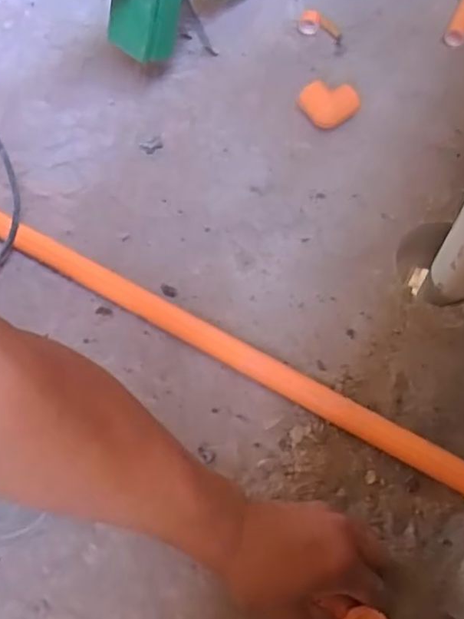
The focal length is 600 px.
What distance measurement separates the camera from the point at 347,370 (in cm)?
56.1

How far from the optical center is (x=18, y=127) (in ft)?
2.276

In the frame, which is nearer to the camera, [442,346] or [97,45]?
[442,346]

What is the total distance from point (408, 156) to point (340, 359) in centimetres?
23.5

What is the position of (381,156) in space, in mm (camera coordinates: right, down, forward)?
(160, -164, 632)

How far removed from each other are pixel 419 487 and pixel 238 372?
0.186m

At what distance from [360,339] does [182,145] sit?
29.0cm

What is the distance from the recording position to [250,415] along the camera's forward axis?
0.554 meters

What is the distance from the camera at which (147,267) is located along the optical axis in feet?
2.009

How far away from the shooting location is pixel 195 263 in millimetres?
611

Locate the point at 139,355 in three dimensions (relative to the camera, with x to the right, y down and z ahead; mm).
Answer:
(-90, 44, 591)

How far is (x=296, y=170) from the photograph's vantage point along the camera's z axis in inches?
25.07

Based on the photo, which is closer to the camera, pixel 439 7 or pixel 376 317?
pixel 376 317

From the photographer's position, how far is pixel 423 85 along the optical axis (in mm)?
651

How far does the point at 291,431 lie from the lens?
54.3 cm

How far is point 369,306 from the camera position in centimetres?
57.9

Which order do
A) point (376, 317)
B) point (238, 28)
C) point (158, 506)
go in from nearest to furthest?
point (158, 506), point (376, 317), point (238, 28)

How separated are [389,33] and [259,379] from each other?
430 millimetres

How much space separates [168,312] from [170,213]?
11.7 cm

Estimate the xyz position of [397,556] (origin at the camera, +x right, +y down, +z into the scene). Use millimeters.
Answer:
(136, 201, 499)

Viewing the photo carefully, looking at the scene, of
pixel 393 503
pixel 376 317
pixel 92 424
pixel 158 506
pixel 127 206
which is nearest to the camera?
pixel 92 424

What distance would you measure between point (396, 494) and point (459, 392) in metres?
0.108
